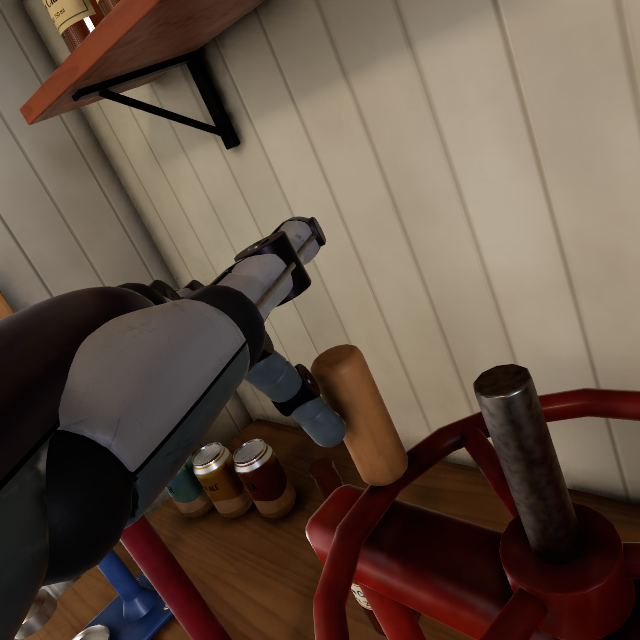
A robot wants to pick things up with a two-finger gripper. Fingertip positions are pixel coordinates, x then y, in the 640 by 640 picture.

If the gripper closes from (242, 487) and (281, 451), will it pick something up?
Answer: Yes

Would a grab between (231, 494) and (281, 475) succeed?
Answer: No

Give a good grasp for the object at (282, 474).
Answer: [[233, 481], [280, 452]]

